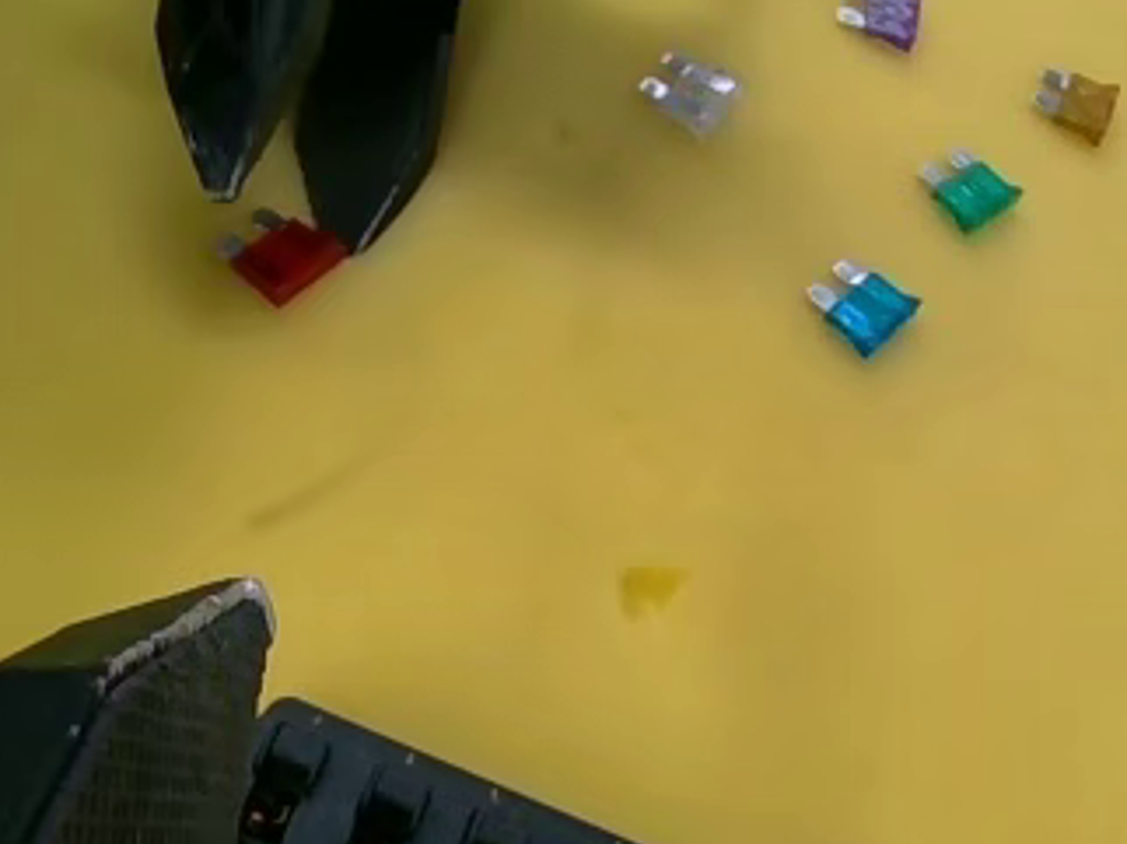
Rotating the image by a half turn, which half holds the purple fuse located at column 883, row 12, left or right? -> left
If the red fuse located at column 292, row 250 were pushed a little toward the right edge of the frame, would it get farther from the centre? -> no
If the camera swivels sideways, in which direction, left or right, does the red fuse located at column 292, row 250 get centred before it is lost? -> left
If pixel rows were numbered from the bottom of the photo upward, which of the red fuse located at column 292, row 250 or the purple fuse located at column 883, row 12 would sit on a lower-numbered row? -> the red fuse
